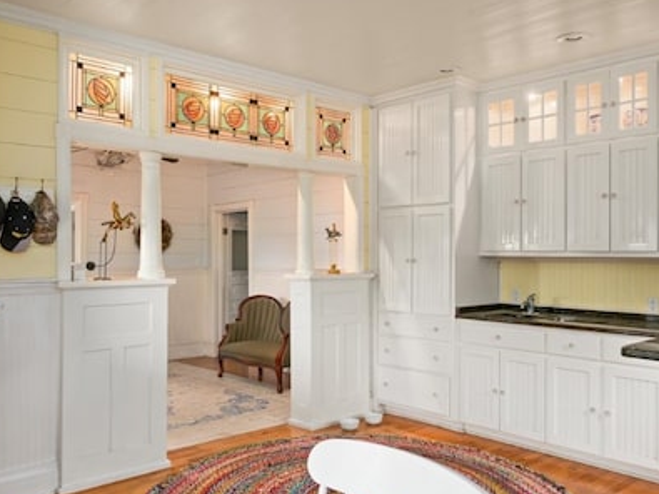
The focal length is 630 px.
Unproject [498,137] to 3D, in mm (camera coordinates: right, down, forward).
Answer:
(1304, -840, 4893)

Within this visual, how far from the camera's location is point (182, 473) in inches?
149

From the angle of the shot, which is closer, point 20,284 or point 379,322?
point 20,284

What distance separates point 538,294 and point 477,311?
0.52 m

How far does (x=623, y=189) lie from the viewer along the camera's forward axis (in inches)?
164

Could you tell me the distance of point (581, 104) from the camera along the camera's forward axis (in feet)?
14.5

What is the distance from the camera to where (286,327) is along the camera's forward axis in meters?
6.45

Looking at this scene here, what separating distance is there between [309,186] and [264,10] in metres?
1.74

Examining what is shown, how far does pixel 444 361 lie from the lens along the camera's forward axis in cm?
480

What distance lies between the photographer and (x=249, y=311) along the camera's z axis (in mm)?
6994

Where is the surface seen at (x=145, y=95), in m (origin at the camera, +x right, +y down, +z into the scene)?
(-1.14, -0.94, 3.95)

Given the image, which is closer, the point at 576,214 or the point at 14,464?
the point at 14,464

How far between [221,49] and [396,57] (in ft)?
3.82

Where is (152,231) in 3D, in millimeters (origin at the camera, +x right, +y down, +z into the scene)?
(-1144, -99, 4056)

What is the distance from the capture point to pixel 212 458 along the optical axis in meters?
4.04

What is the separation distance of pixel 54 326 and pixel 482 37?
307cm

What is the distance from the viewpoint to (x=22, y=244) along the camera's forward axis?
3409 millimetres

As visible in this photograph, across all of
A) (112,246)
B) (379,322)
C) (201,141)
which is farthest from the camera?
(112,246)

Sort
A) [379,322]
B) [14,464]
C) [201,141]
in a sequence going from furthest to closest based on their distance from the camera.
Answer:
1. [379,322]
2. [201,141]
3. [14,464]

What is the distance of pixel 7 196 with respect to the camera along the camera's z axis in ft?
11.1

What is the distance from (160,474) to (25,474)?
763 mm

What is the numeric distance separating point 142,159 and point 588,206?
3.00m
